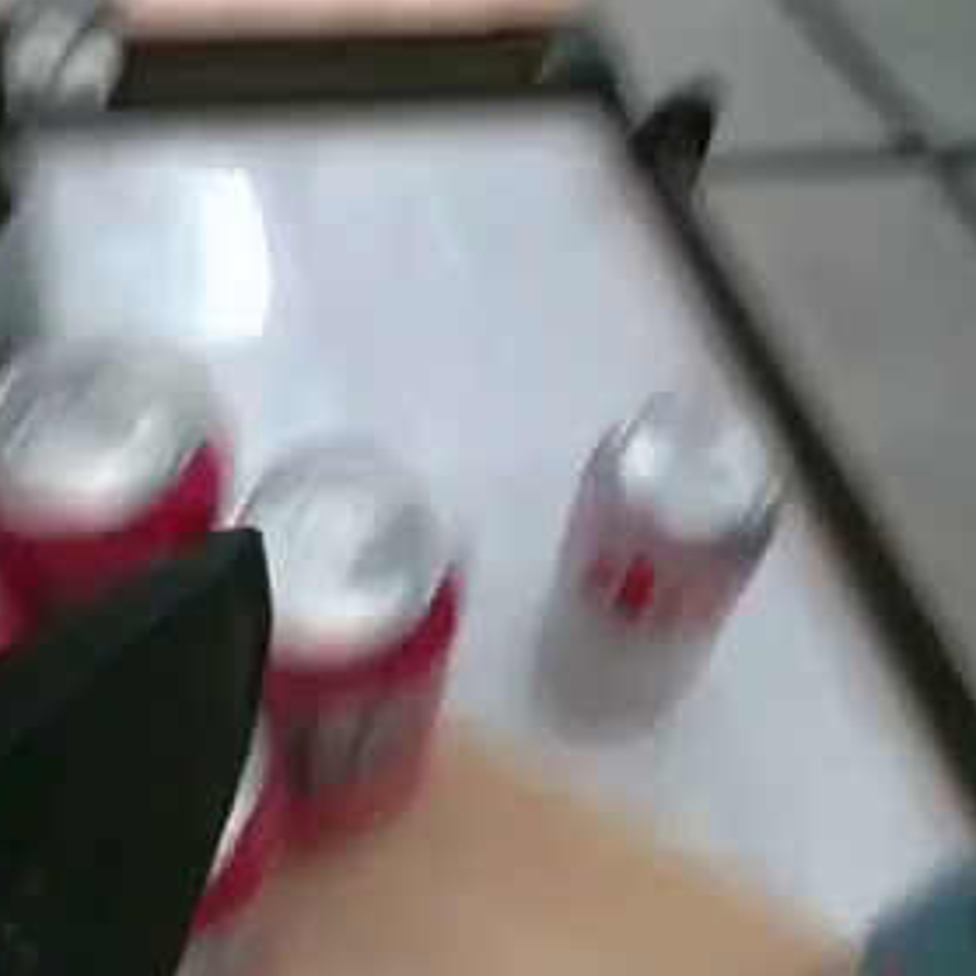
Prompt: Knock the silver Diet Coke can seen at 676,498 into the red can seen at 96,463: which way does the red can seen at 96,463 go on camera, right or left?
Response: left

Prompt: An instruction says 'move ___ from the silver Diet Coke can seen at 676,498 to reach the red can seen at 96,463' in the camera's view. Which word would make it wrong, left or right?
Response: right

